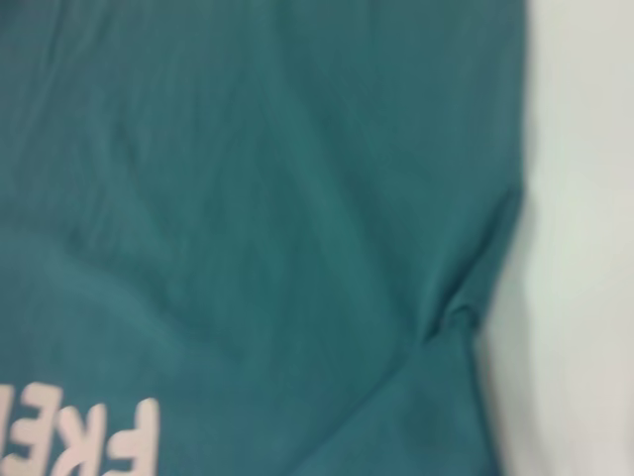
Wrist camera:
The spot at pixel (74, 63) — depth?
43 cm
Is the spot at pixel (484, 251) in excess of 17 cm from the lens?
yep
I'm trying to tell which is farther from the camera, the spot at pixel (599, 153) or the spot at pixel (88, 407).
the spot at pixel (88, 407)
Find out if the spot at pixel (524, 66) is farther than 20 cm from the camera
yep
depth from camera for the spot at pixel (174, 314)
32 cm
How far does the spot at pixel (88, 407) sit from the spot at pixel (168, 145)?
15 cm
